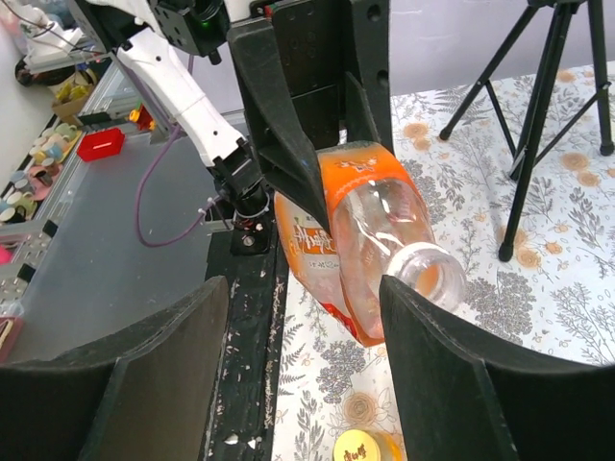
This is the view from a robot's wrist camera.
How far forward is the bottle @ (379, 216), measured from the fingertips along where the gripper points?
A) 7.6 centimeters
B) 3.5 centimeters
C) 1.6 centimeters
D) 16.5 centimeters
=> B
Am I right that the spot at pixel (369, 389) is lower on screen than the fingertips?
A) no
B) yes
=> B
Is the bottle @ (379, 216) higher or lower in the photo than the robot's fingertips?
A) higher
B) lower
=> A
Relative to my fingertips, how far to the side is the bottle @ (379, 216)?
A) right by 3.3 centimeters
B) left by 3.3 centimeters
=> A
